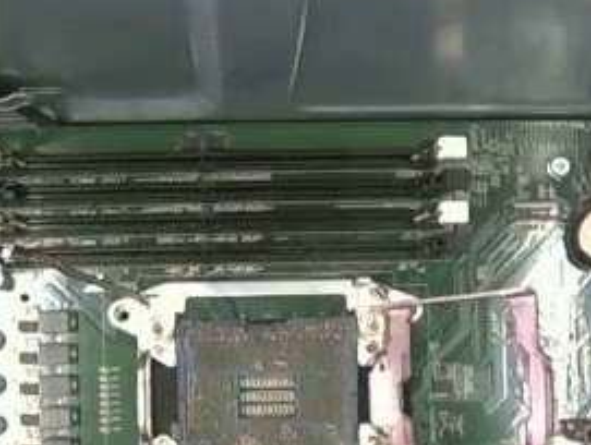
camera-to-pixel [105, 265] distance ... 28.4 centimeters
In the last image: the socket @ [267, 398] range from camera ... 27.8 centimeters
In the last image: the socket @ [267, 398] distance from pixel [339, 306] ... 3.8 centimeters
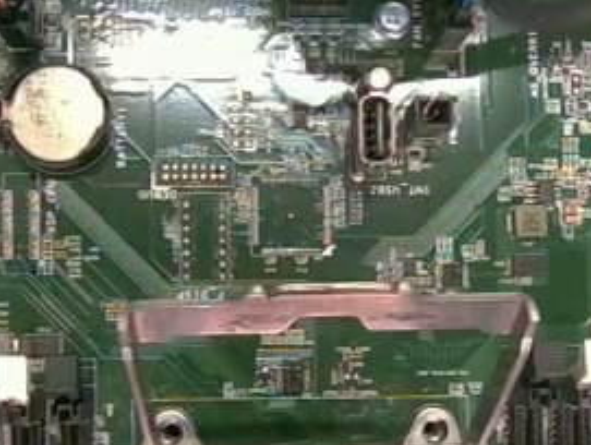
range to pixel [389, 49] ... 19.6 centimeters
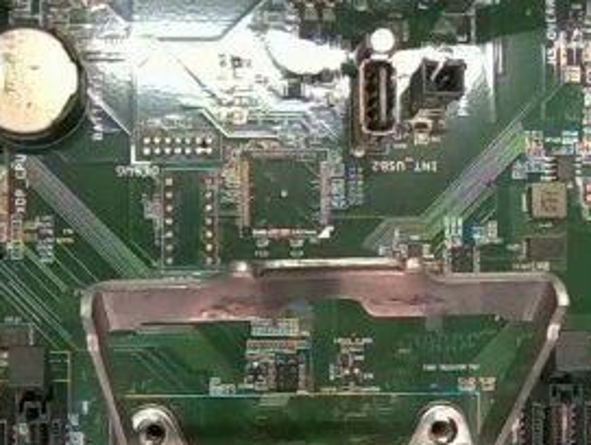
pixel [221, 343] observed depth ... 16.6 centimeters
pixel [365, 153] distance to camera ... 17.4 centimeters
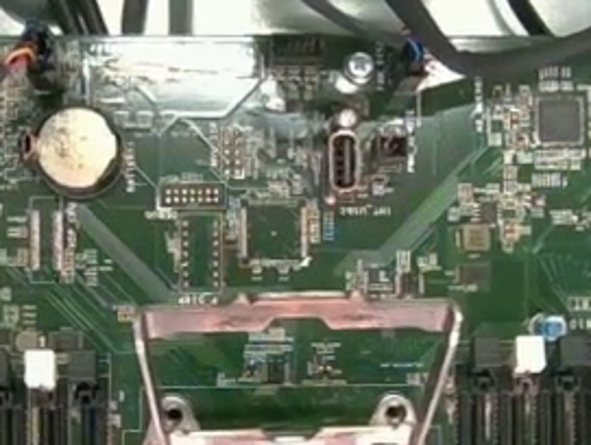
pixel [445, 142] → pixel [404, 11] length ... 4.7 centimeters
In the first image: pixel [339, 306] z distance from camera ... 28.5 centimeters
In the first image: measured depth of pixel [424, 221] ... 28.7 centimeters
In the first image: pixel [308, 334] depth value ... 28.2 centimeters
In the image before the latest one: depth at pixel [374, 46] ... 16.5 centimeters
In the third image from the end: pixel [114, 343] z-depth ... 18.2 centimeters
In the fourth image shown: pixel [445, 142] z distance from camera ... 23.0 centimeters
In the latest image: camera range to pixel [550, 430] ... 21.6 centimeters
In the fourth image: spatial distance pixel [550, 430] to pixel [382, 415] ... 4.3 centimeters
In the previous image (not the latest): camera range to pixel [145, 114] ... 17.2 centimeters
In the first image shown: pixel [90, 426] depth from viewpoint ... 27.6 centimeters
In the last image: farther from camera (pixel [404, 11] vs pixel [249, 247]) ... Pixel [249, 247]
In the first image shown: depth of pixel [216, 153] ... 28.9 centimeters
